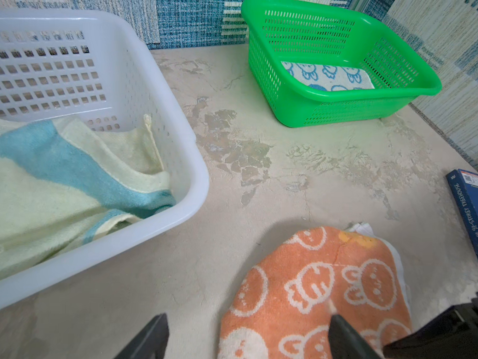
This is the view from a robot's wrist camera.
Looking at the image, is the white basket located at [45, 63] situated on the gripper's left or right?

From what I can see, left.

Which direction and how far sideways to align the fingertips with the orange towel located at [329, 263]?

90 mm right, approximately.

Determine, in the wrist camera frame, whether the TCP must shift up or down to point straight at the white basket.

In the picture, up.

Estimate how much forward motion is left before the fingertips come level with the orange towel.

Looks like 109 mm.

How far forward, along the gripper's axis, is the white basket from the tips of the jaws?

About 214 mm along the axis.

